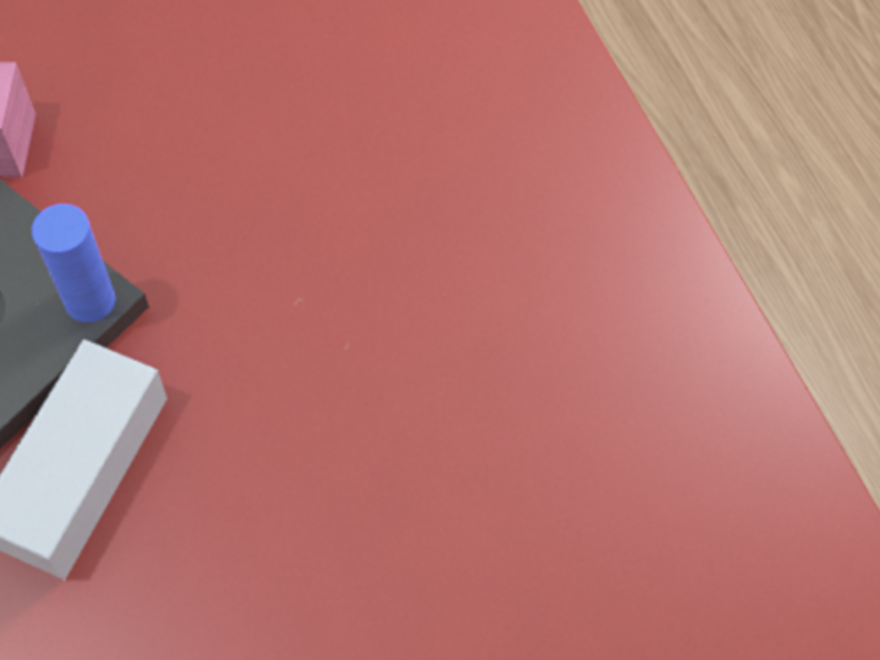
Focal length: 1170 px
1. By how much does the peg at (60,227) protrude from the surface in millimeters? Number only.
67
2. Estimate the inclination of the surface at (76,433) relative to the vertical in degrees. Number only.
90
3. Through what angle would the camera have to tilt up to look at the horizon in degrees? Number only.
62
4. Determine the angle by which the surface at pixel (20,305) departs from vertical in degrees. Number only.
90
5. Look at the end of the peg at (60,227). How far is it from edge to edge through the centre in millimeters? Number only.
26
